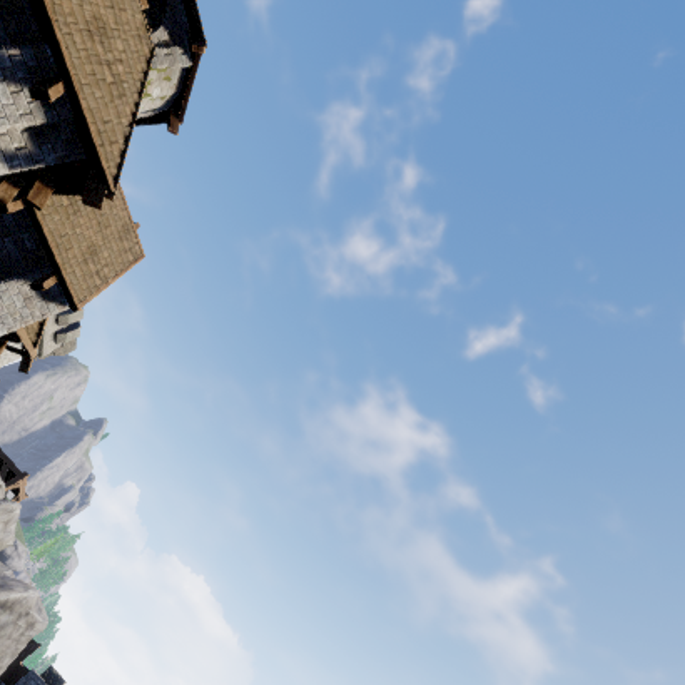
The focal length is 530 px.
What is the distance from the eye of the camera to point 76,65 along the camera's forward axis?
9.16m

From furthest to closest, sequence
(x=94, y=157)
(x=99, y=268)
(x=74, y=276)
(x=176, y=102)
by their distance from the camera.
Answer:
1. (x=176, y=102)
2. (x=99, y=268)
3. (x=74, y=276)
4. (x=94, y=157)

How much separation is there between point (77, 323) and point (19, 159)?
1481 inches

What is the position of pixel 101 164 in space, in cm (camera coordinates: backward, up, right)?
(-941, 275, -384)

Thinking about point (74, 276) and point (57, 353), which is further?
point (57, 353)

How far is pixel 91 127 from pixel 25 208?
355 centimetres

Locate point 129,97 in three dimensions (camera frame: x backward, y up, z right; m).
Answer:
(-10.78, 4.34, -3.83)

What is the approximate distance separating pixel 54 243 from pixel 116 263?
90.4 inches

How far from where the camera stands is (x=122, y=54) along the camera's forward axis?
1077cm

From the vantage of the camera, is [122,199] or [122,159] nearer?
[122,159]

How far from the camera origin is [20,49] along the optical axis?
8.67m

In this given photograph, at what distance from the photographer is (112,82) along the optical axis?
33.6 ft

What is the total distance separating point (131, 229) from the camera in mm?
15335

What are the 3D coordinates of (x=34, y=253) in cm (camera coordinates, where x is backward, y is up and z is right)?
(-1216, 173, -643)

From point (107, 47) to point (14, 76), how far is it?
6.97 feet

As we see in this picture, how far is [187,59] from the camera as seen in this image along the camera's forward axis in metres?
15.3

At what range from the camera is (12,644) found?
23.8ft

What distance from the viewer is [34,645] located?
28.2m

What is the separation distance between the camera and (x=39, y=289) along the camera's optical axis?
1167 cm

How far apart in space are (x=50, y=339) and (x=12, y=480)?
14228 millimetres

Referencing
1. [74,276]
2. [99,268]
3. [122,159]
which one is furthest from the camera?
[99,268]

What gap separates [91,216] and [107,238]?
708 millimetres
